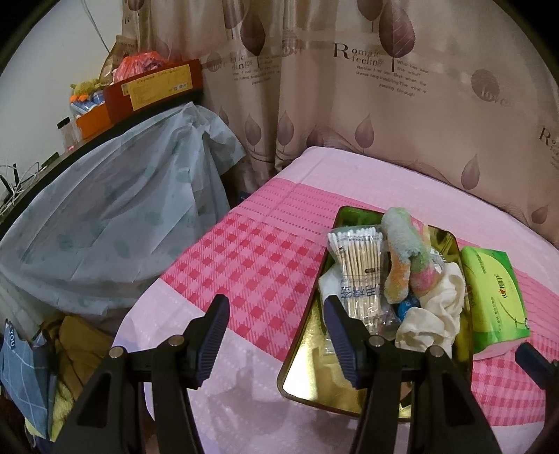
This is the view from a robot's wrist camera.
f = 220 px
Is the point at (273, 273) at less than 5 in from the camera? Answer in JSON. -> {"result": false}
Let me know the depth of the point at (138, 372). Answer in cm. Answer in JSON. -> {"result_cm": 5.8}
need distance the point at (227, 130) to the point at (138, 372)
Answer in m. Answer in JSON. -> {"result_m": 0.799}
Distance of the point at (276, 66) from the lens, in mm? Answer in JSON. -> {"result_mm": 440}
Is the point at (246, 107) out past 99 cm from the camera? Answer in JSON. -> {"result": false}
